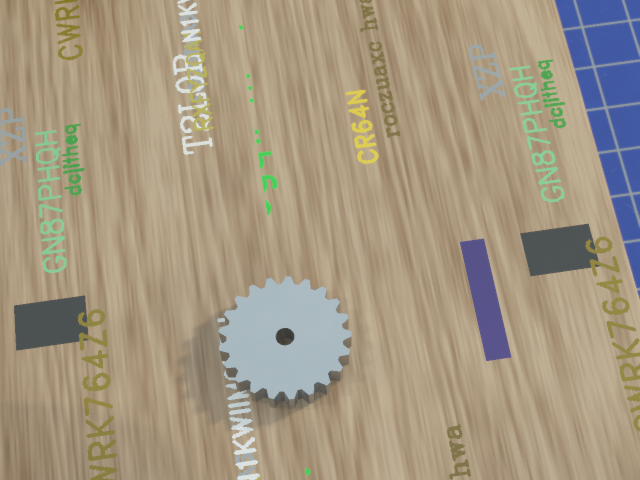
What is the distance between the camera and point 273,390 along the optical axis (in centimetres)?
52.6

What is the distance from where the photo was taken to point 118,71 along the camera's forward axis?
1.994 feet

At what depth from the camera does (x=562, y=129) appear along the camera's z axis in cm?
59.0

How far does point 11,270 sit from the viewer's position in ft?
1.849

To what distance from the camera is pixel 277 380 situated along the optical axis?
52.8cm

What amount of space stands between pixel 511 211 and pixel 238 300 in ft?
0.402

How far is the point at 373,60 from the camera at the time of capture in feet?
1.995

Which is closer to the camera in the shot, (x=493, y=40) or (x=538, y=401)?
(x=538, y=401)

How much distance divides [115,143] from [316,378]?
14.4cm

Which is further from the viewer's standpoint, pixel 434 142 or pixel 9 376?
pixel 434 142

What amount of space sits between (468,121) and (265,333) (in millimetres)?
136

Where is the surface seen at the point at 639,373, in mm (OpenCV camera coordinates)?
(127, 53, 538)

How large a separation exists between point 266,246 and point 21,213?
0.106 meters

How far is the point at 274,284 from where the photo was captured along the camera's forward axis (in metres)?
0.547

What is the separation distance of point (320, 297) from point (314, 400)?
0.041 m

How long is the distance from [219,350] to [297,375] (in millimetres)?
37

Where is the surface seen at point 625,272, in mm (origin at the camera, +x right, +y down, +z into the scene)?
(126, 13, 558)

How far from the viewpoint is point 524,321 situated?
1.801 ft

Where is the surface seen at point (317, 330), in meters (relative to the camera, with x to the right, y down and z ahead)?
(-0.001, 0.036, 0.537)

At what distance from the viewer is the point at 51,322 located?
1.812ft
